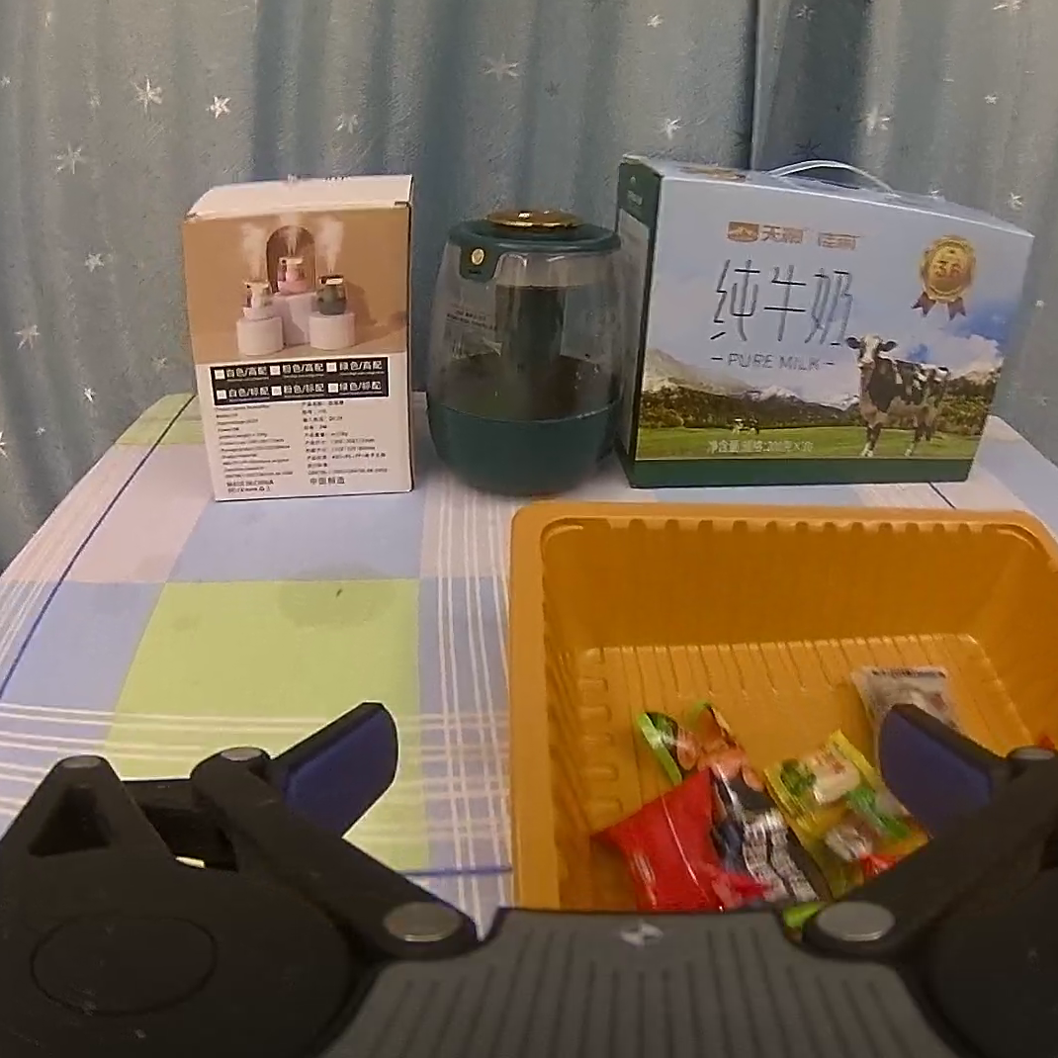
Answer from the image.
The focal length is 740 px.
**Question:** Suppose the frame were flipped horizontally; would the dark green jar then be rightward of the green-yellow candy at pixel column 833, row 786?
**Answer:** Yes.

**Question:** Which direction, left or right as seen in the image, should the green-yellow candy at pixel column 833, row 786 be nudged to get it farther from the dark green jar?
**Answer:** Right.

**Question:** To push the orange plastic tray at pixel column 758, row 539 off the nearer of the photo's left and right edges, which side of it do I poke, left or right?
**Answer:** Left.

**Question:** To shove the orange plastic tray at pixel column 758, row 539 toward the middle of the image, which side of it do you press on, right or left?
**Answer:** Right.

